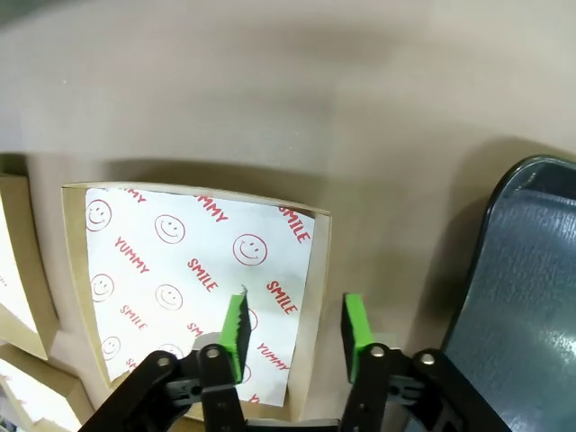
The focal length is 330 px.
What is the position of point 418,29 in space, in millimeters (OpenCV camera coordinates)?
(56, -86, 119)

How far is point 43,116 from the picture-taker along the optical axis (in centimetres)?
14.7

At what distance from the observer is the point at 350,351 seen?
0.379 feet

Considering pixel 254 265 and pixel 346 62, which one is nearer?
pixel 346 62

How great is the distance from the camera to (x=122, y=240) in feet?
0.544

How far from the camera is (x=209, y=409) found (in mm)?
79

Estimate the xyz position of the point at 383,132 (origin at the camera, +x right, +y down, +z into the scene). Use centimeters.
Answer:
(4.1, -4.0, 13.7)

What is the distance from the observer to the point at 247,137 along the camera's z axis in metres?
0.142

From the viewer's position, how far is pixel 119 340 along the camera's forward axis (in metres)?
0.184

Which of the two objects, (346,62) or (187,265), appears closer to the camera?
(346,62)

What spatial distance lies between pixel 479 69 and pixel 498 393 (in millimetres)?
210

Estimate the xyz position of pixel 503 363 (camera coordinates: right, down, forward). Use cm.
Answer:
(13.8, 9.1, 16.9)

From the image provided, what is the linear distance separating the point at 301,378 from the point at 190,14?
7.85 inches

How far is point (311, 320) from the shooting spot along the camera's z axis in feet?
0.530

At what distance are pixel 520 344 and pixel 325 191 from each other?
161mm

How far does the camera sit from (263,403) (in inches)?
7.70

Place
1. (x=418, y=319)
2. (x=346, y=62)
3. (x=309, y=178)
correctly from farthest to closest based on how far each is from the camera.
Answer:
(x=418, y=319) → (x=309, y=178) → (x=346, y=62)

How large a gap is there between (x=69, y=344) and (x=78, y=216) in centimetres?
13.6

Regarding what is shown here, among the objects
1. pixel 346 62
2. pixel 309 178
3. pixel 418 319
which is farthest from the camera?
pixel 418 319

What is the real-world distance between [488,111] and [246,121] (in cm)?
11.3

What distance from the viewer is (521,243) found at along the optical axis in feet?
0.470

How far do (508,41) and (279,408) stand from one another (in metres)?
0.249
